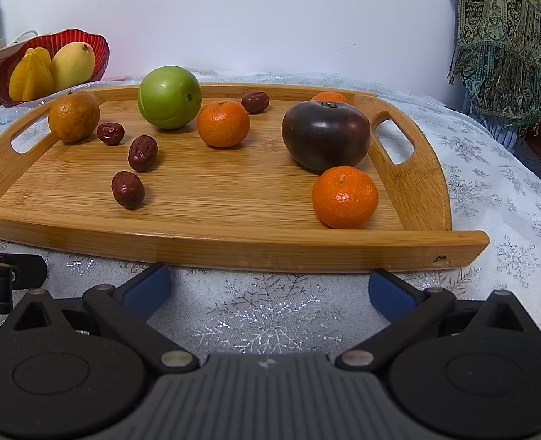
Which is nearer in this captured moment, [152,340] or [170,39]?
[152,340]

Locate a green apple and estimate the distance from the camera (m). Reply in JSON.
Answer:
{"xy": [169, 98], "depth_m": 0.234}

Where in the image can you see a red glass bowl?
(104, 54)

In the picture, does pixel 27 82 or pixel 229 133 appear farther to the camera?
pixel 27 82

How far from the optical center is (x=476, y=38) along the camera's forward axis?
1.432 feet

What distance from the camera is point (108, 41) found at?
1.779 ft

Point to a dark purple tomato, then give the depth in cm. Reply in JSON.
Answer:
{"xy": [326, 135], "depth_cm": 19.7}

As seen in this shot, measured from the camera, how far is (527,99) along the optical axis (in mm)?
451

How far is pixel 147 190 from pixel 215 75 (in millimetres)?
432

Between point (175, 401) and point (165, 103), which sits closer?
point (175, 401)

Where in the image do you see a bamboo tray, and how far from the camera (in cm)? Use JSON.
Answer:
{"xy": [209, 237], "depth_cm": 14.3}

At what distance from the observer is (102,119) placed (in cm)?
29.3

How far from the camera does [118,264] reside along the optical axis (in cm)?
16.0

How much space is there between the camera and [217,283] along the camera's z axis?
15.7 cm

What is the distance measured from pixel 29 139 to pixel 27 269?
0.243m

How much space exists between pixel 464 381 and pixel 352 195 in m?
0.123

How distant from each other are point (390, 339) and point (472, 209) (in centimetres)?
20.3

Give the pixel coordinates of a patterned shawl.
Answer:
(529, 21)

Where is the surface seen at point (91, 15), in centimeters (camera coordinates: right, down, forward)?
(-40.6, -45.0, 49.8)

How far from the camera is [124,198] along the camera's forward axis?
0.566 ft

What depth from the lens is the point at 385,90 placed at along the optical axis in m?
0.463

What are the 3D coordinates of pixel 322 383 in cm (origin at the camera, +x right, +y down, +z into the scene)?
(1.0, 3.1, 5.2)
